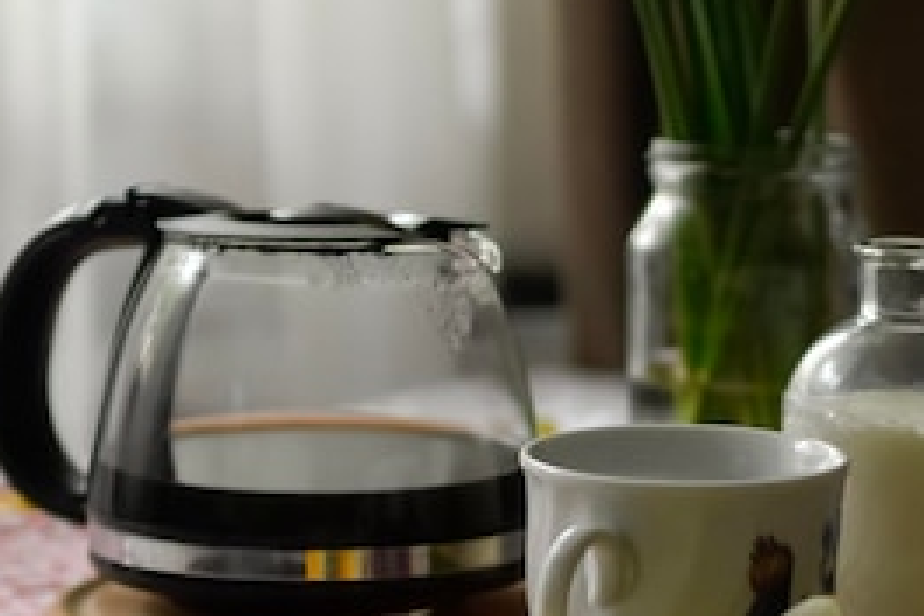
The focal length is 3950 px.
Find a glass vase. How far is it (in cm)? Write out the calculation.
Location: (736, 274)
Edge pixels: (673, 418), (817, 138)
Apparent size = sqrt((817 - 673)^2 + (418 - 138)^2) = 315 px
Real size: about 10.9 cm
Depth = focal length * real size / apparent size = 3950 * 10.9 / 315 = 136.7 cm
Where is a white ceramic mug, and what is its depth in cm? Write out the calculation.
Location: (670, 544)
Edge pixels: (530, 610), (845, 463)
Apparent size = sqrt((845 - 530)^2 + (610 - 463)^2) = 348 px
Real size: about 9.9 cm
Depth = focal length * real size / apparent size = 3950 * 9.9 / 348 = 112.4 cm
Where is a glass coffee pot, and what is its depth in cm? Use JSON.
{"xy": [278, 407], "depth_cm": 135.1}
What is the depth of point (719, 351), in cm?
136.9
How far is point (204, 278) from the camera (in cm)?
127.2
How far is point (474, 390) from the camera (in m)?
1.325
